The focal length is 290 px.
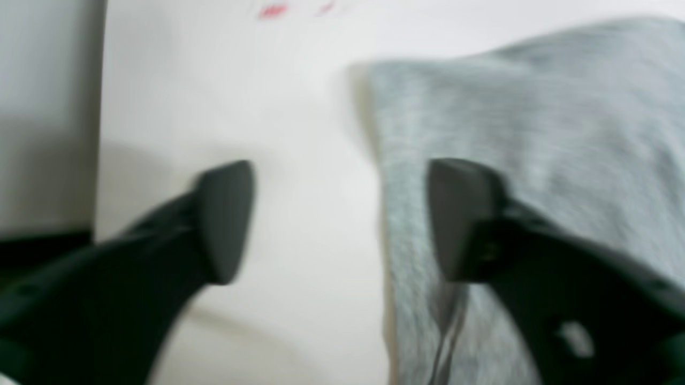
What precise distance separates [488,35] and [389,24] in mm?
65

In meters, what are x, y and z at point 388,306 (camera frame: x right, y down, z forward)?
(0.027, 0.074, 0.194)

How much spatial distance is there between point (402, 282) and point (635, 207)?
0.14 m

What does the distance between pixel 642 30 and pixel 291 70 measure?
0.22 metres

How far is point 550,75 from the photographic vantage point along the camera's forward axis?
0.17 meters

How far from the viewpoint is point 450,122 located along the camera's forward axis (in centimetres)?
18.8

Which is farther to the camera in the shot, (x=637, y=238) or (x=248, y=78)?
(x=248, y=78)

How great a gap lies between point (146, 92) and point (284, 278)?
20.5 cm

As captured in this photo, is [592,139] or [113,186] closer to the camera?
[592,139]

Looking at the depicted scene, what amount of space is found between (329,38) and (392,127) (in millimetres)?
83

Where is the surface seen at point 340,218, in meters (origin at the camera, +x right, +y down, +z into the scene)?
(-0.006, 0.017, 0.206)

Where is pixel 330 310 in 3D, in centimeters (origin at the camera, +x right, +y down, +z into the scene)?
(-1.2, 8.2, 20.6)

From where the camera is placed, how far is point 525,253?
68 mm

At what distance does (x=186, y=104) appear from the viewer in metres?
0.24

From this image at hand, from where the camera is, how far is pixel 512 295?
0.07 metres

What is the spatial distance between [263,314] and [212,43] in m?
0.22

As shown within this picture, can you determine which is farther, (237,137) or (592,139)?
(237,137)

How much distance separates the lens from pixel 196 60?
244 millimetres

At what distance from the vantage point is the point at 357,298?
200 mm

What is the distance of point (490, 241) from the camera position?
0.07 meters

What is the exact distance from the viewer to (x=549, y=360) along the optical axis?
0.06 meters
